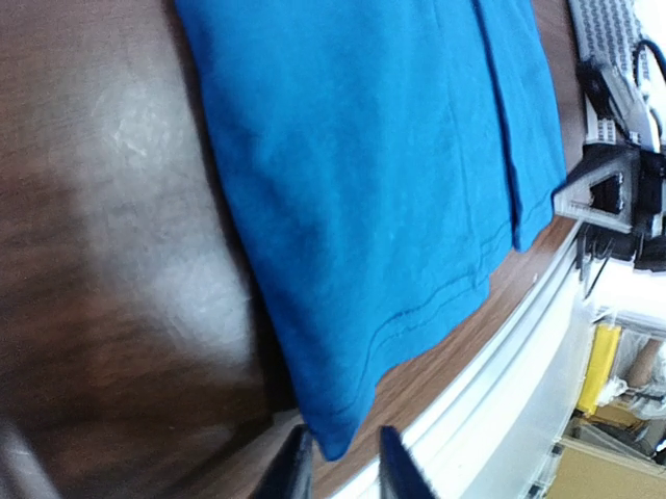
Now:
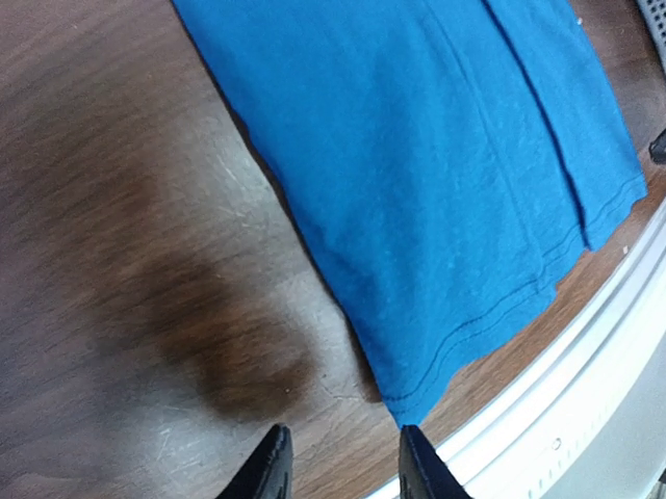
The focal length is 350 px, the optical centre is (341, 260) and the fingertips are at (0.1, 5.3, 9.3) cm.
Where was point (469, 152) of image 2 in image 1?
[430, 106]
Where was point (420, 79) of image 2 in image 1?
[398, 6]
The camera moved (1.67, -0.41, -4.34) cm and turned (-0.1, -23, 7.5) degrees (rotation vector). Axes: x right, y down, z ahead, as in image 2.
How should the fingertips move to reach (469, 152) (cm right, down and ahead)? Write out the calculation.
Same point in image 1: (430, 106)
Lens distortion: noticeable, but triangulation still works here
Corrected for the turn = (430, 106) rotated by (0.1, 23, -7.5) degrees = (579, 51)
Parallax in x = 579 - 469 = 110 px
Pixels from centre = 579 - 341 = 238 px
Depth = (focal length * move right - pixels from centre * move ahead) / parallax = (350 * 1.67 - 238 * (-4.34)) / 110 = (584.5 - (-1032.92)) / 110 = 1617.42 / 110 = 14.7 cm
Right of the camera ~ 5.8 cm
Down from the camera ~ -4.9 cm
Offset = (right, down, depth) - fingertips = (5.8, -4.9, 14.7) - (0.1, 5.3, 9.3) = (5.7, -10.2, 5.4) cm
Would the fingertips close on that exact spot? no
